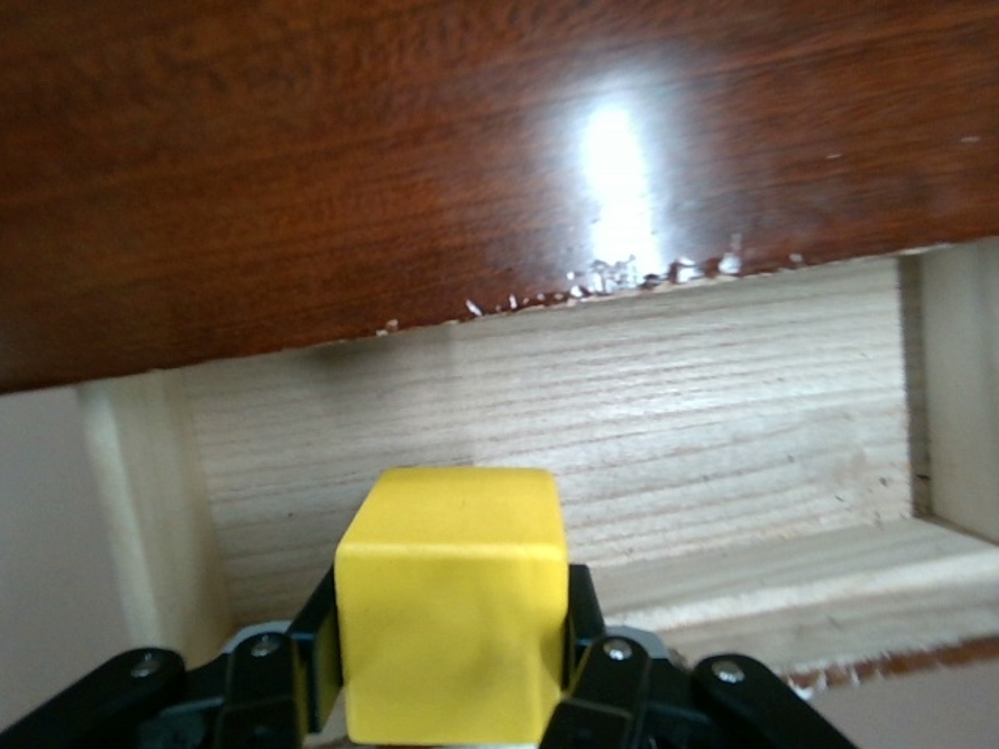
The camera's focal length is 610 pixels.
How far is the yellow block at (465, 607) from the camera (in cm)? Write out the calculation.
Physical size ≈ 5.1 cm
Edges: (337, 607), (567, 607)
Size in the image = 567 − 337 = 230 px
Distance = focal length × physical size / size in the image = 610 × 5.1 / 230 = 13.5 cm
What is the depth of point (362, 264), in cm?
15.3
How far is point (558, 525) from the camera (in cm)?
14.7
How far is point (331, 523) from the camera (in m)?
0.247
